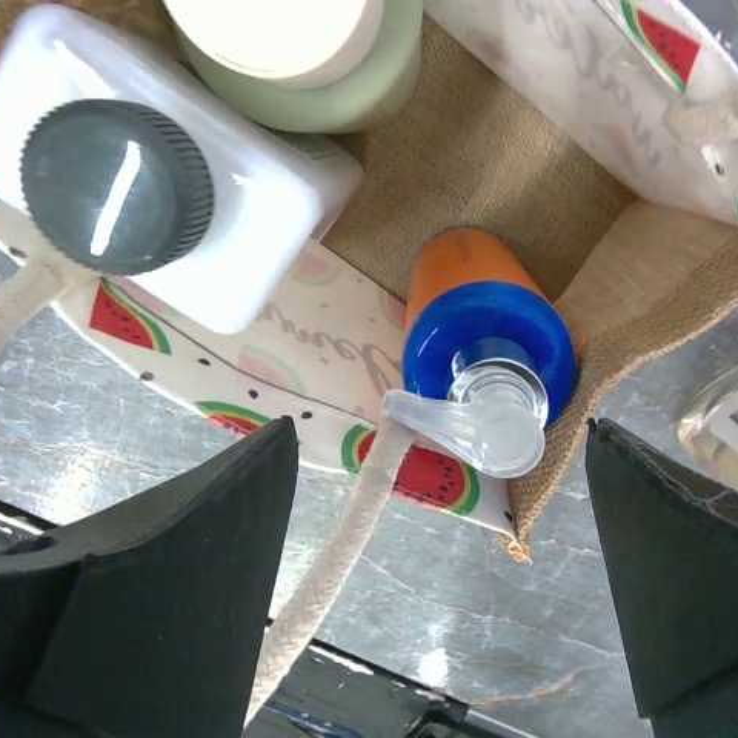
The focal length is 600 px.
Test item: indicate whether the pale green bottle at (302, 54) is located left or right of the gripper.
Left, as far as I can tell.
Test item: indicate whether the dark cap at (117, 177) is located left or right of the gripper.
Left, as far as I can tell.
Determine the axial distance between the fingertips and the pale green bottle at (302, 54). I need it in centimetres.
6 cm more.
